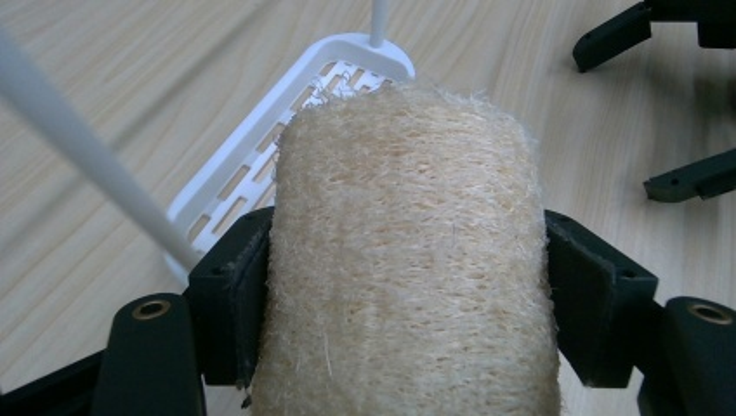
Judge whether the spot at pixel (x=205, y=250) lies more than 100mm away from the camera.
Yes.
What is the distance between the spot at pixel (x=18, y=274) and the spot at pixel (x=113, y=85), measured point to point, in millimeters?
113mm.
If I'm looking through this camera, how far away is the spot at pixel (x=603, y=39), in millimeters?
224mm.
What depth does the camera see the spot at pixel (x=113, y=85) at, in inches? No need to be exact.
8in.
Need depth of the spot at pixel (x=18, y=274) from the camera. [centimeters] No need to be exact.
16cm.
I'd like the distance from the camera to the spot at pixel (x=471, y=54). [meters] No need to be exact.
0.25m.
